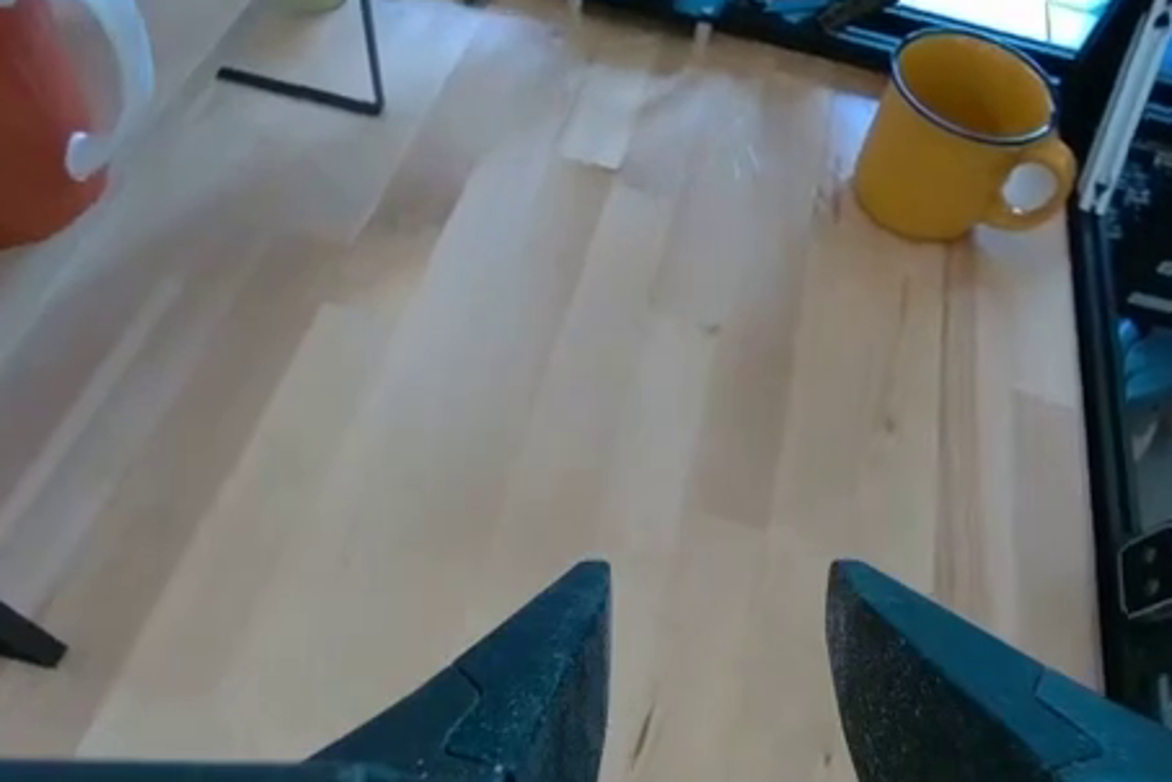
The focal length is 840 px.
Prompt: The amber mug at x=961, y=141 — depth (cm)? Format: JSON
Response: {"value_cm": 52.3}

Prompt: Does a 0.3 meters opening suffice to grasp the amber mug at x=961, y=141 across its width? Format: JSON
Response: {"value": true}

